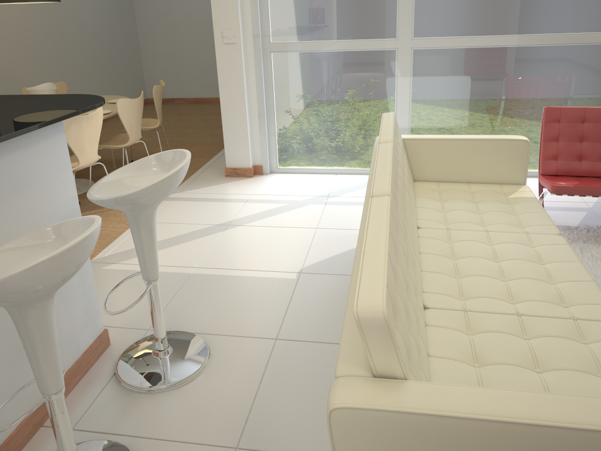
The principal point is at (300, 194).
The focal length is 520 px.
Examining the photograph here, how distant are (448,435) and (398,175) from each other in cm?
145

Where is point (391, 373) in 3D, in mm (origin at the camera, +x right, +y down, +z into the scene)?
(218, 426, 1242)

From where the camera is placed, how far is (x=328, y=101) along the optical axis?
494 cm

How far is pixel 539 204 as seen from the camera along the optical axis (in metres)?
3.04

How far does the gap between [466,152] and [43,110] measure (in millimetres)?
2459

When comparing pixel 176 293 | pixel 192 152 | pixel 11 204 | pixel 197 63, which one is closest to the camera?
pixel 11 204

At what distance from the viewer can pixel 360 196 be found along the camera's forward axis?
4544 mm

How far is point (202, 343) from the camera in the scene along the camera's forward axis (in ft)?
8.46

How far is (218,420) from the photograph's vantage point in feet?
7.00

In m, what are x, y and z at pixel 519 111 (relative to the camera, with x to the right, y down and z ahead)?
(1.97, -0.75, 4.67)

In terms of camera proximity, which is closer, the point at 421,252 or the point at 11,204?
the point at 11,204

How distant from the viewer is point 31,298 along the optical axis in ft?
4.68

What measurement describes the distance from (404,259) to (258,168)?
11.7ft

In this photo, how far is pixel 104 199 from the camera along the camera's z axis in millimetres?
2010

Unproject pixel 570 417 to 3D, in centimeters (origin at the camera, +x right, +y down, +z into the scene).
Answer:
(57, 47, 110)

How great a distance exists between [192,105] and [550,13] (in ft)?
20.7

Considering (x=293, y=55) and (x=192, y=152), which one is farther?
(x=192, y=152)

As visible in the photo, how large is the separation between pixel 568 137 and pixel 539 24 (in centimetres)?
119

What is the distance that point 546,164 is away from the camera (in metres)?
3.86

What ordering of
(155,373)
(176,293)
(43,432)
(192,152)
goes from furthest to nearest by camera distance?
(192,152)
(176,293)
(155,373)
(43,432)

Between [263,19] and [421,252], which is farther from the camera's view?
[263,19]

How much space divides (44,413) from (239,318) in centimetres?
102

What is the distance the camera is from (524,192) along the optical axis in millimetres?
3236
